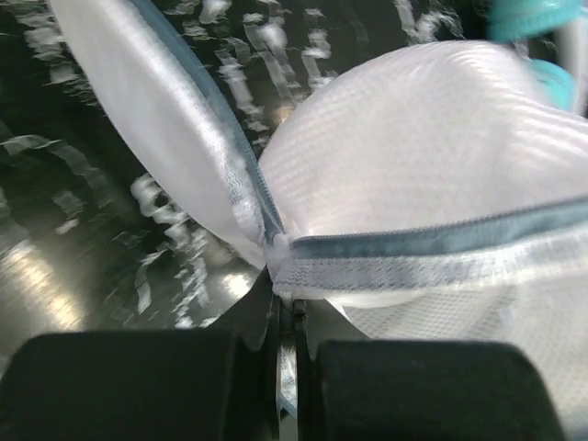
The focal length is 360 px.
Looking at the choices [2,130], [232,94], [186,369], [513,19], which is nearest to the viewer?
[186,369]

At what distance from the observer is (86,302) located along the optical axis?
0.25 m

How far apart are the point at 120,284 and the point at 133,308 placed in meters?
0.02

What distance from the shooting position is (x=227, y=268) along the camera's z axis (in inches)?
11.47

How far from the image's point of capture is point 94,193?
24.4cm

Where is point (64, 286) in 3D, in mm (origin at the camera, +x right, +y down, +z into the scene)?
(-157, 42, 242)

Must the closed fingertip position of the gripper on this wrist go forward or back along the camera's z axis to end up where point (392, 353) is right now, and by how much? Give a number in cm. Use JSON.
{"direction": "back", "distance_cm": 11.5}

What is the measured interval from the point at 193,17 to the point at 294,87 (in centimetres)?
9.2

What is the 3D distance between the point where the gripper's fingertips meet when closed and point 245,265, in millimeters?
155

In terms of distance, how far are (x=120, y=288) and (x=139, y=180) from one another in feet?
0.26

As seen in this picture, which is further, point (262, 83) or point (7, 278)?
point (262, 83)

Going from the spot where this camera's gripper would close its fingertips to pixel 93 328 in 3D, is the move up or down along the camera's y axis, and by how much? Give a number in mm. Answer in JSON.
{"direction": "down", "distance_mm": 55}

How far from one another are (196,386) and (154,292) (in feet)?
0.83

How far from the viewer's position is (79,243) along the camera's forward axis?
0.798ft

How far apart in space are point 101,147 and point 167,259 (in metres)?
0.09

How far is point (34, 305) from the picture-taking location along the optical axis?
0.772 ft

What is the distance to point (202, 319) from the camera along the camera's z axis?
28.6 centimetres

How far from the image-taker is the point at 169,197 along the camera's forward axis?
0.874ft

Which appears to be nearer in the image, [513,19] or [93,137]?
[93,137]

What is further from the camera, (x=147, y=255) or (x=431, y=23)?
(x=431, y=23)

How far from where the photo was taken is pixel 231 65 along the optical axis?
27.6 centimetres

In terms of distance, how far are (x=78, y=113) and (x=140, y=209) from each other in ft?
0.24

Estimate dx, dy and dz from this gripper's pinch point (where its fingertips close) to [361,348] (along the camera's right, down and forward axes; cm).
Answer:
(0.9, -0.7, -11.3)

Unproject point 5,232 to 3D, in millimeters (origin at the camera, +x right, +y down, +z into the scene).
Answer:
(-184, 6, 225)

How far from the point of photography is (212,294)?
28.8cm

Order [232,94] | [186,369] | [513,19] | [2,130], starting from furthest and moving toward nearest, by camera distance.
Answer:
[513,19] > [232,94] > [2,130] > [186,369]

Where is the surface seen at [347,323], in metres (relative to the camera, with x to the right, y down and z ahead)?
(0.013, 0.025, 0.089)
